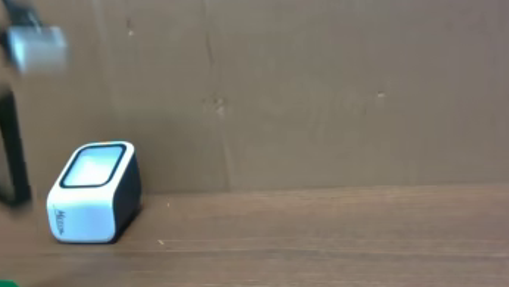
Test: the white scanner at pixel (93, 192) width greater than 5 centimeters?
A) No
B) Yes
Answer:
B
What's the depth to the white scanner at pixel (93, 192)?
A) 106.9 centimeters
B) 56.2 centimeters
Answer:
B
